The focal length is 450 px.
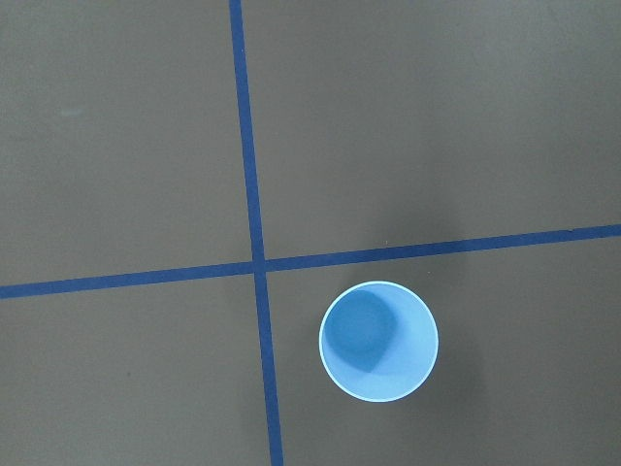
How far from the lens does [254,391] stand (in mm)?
369

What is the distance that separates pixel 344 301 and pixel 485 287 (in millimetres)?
122

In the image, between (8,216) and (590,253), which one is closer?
(8,216)

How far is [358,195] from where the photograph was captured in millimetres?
383

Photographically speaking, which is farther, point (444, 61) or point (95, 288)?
point (444, 61)

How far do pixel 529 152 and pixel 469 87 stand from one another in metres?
0.08

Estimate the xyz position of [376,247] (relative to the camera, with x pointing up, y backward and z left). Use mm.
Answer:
(-10, -381, -56)

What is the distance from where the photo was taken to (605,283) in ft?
1.28

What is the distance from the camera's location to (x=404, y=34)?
1.291 feet

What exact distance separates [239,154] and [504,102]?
23.5 centimetres

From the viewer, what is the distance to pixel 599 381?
1.263ft

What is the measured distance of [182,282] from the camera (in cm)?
37.1

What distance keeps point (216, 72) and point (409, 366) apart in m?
0.28

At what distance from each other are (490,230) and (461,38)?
17.1cm

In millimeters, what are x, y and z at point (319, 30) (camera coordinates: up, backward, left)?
(177, -390, -8)

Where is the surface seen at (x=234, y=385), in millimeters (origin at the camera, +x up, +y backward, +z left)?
(-124, -369, 62)

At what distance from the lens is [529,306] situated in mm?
386

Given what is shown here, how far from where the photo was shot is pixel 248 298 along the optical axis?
37.3cm

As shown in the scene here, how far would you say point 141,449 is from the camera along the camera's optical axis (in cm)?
36.2

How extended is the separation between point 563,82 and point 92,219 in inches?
16.65
